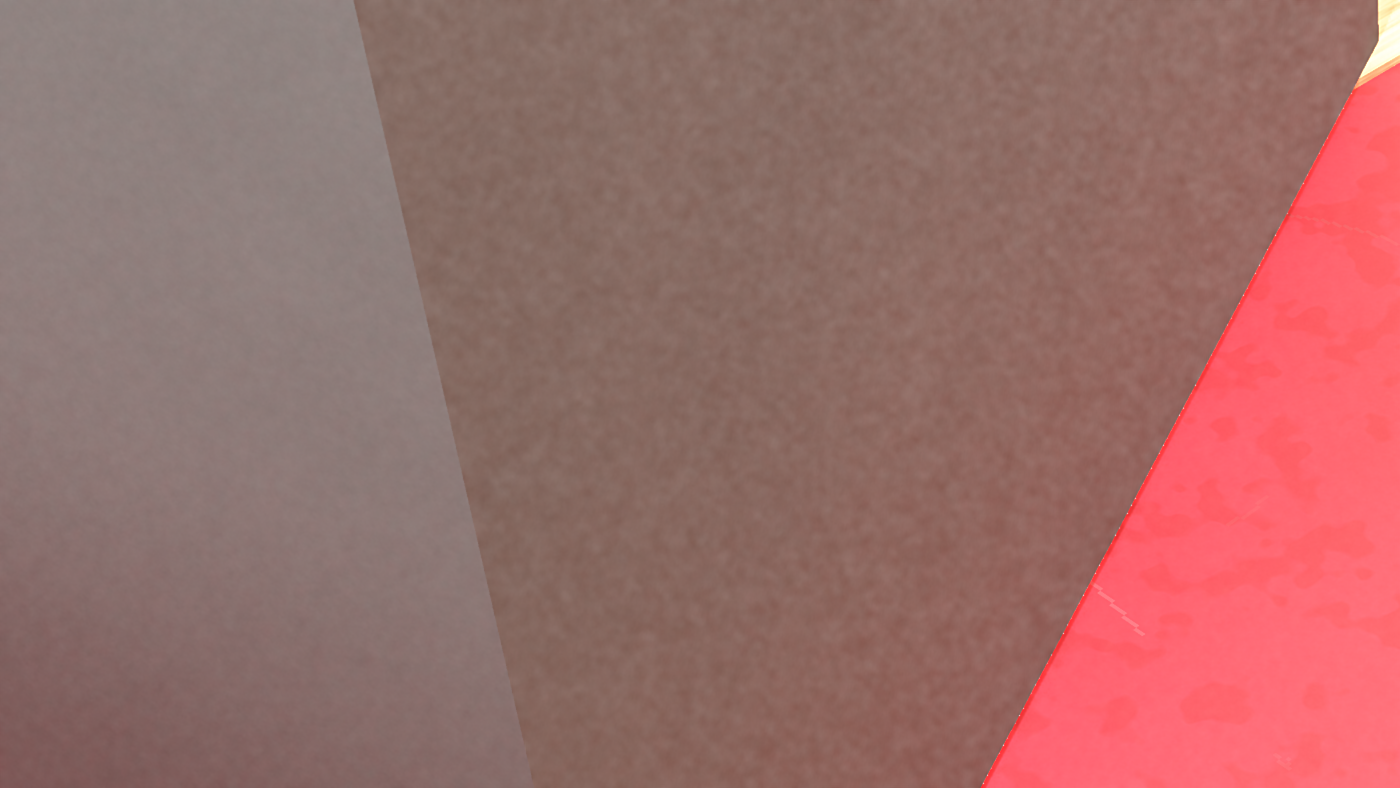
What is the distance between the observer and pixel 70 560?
0.381 m

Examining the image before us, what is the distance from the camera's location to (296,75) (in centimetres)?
32.0

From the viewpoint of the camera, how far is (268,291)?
34.0 centimetres

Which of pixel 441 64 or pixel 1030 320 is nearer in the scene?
pixel 441 64

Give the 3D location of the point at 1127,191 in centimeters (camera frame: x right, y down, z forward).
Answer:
(5.6, -2.6, 50.3)

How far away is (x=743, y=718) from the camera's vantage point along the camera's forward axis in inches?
16.43

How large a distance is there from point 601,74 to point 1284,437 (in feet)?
0.684

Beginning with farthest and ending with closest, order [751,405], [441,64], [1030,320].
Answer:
[1030,320] > [751,405] > [441,64]

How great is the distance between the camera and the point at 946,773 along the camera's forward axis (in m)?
0.482

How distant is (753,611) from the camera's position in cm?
41.4

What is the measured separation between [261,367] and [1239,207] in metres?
0.235

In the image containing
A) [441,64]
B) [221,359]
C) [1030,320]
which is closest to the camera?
[441,64]

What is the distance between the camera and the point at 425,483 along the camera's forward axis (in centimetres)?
34.8

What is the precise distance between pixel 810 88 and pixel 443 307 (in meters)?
0.077

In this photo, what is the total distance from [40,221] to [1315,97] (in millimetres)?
275

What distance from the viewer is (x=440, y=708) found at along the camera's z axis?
1.214ft

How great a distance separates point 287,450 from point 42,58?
44 mm

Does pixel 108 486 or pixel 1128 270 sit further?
pixel 1128 270

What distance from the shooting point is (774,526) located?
1.361ft

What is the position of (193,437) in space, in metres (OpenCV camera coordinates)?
(-0.047, 0.004, 0.359)

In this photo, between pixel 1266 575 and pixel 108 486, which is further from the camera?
pixel 1266 575

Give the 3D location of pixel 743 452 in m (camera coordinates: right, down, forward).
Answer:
(0.005, 0.006, 0.403)

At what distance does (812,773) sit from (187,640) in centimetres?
8.8
